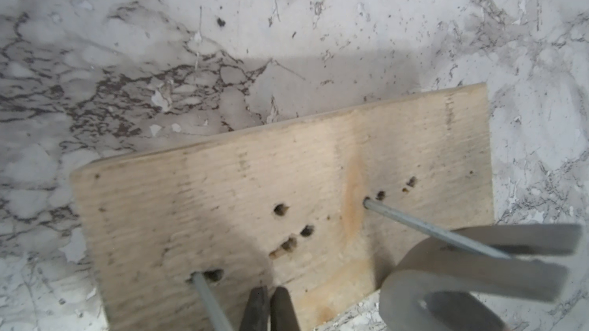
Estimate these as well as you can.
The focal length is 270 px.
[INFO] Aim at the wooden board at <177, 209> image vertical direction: up
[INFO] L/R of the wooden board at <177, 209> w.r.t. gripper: left
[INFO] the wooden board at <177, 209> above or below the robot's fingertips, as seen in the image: above
